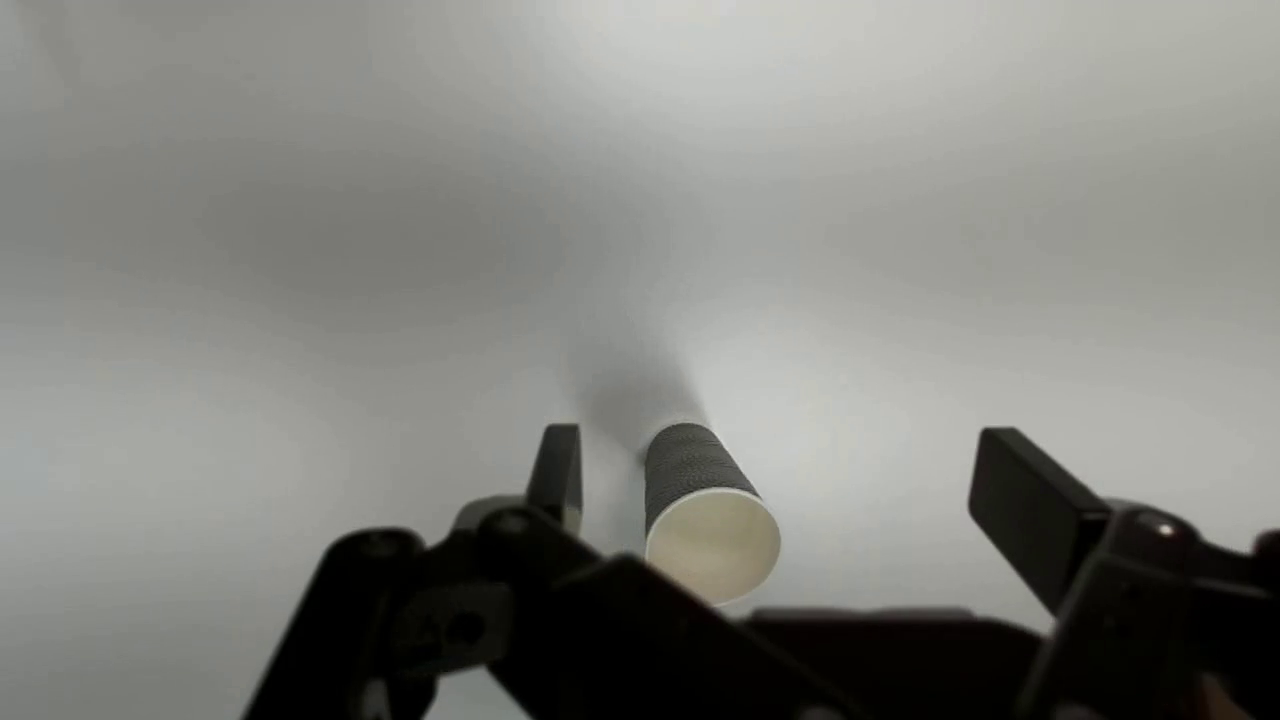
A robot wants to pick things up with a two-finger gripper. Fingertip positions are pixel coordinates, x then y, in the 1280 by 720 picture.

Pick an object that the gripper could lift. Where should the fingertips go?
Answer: [[628, 509], [758, 465]]

